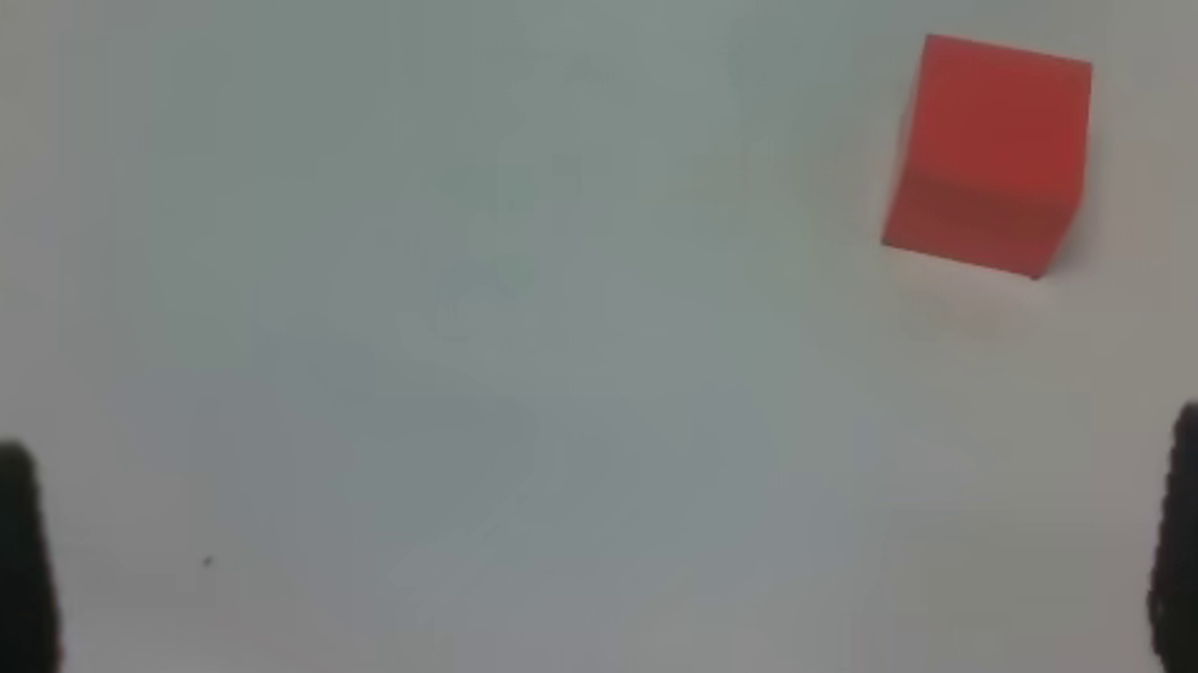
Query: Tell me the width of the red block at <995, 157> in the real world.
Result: Somewhere near 3.9 cm.
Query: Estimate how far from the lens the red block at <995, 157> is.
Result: The red block at <995, 157> sits about 34.9 cm away.
